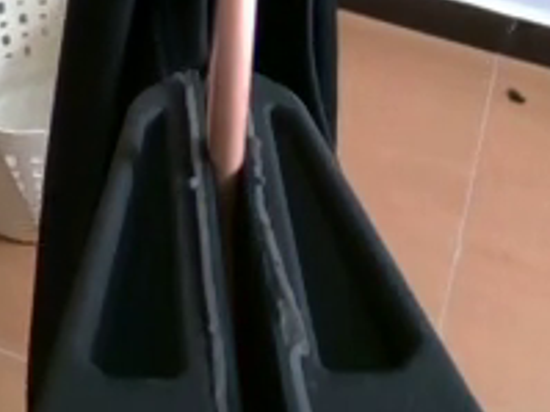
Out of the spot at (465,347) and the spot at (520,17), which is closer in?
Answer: the spot at (465,347)
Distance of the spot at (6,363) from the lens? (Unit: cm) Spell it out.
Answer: one hundred twenty centimetres
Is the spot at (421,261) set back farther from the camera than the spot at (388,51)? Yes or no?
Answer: no
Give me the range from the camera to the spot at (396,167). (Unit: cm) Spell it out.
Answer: one hundred forty-six centimetres
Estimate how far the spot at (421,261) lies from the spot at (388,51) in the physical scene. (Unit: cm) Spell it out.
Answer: forty-three centimetres
